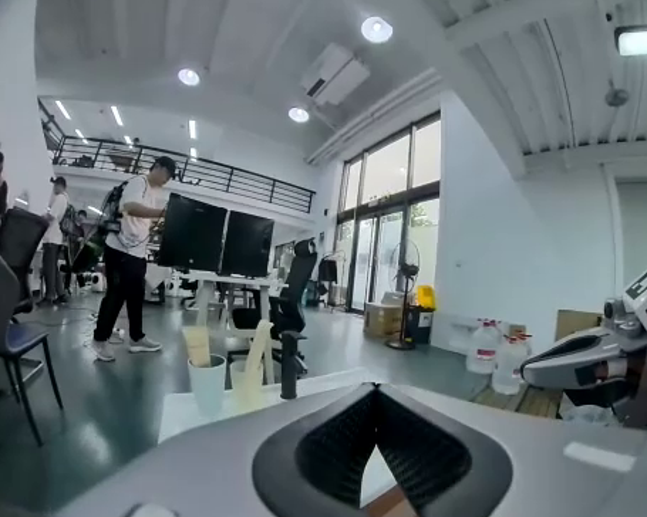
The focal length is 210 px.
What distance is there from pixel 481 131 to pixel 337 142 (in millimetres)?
4046

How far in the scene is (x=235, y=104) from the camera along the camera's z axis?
5.36 metres

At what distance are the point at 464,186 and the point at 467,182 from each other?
7.6 cm

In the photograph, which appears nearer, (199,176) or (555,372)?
(555,372)

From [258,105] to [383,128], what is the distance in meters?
3.53

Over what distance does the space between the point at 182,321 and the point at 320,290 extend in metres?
3.44

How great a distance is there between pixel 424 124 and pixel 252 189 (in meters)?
4.84

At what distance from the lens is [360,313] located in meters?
4.72

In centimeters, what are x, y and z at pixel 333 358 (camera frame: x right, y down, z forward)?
(7.2, 100.0, 201.9)

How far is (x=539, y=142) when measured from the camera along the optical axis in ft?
4.99

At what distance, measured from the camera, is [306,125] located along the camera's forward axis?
6044 millimetres

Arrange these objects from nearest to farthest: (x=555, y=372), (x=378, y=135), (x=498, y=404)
1. (x=555, y=372)
2. (x=498, y=404)
3. (x=378, y=135)

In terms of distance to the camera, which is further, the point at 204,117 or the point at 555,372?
the point at 204,117

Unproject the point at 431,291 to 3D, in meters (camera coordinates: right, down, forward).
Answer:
(1.572, 0.478, 2.848)

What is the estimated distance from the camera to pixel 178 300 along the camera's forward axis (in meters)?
4.14

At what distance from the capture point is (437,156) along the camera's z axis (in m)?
3.51

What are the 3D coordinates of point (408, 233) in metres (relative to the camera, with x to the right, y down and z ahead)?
(1.602, -0.504, 3.874)

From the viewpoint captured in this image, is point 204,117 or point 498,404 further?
point 204,117

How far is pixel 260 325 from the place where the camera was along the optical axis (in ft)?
1.66

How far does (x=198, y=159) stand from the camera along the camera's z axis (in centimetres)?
563.0

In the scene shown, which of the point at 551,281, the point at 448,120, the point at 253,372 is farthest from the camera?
the point at 448,120

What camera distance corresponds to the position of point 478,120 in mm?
1421

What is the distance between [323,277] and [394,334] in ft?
9.26
